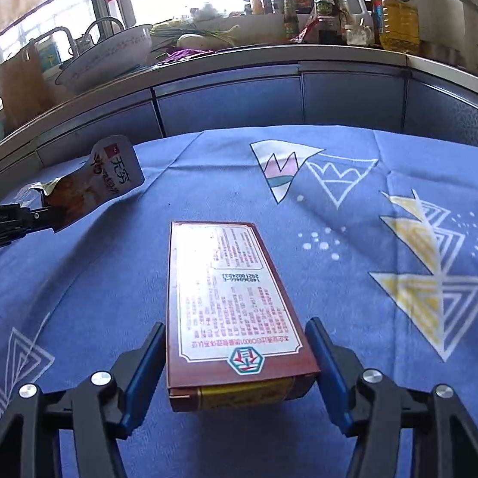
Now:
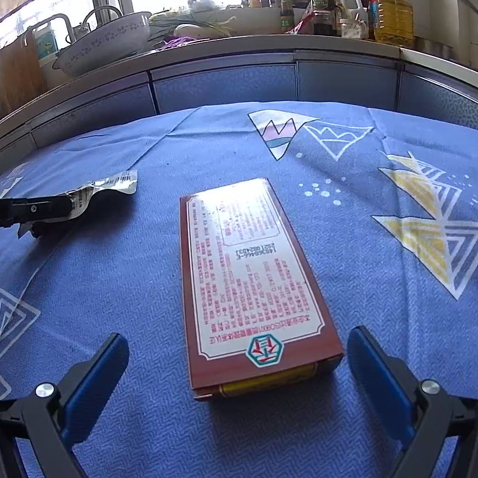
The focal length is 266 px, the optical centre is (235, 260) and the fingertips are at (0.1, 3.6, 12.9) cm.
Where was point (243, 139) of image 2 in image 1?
[245, 175]
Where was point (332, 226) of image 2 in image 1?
[327, 286]
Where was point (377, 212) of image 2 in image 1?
[374, 268]
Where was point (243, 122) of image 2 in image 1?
[246, 154]
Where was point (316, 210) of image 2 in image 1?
[313, 267]
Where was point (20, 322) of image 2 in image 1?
[35, 365]
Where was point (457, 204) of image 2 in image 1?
[457, 257]
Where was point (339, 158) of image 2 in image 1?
[341, 204]
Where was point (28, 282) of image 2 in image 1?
[40, 326]
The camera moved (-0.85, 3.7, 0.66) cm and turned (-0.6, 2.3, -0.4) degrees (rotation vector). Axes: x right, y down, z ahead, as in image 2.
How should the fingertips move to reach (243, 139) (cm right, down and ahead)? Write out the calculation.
Match in image 1: (245, 175)
Lens distortion: too large to triangulate
Estimated depth ≈ 24.8 cm
Right of the camera ≈ 0.8 cm
Down from the camera ≈ -12.2 cm
From the fingertips = (right, down, depth) - fingertips = (0.8, -12.2, 24.8) - (0.1, 3.6, 12.9) = (0.7, -15.8, 11.9) cm
Would the fingertips close on that exact spot? no
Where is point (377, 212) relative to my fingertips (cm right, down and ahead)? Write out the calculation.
Match in image 1: (374, 268)
Lens distortion: too large to triangulate
Estimated depth ≈ 16.0 cm
Right of the camera ≈ 9.6 cm
Down from the camera ≈ -3.3 cm
From the fingertips = (right, down, depth) - fingertips = (9.6, -3.3, 16.0) - (0.1, 3.6, 12.9) = (9.5, -6.9, 3.1) cm
Would the fingertips close on that exact spot? no
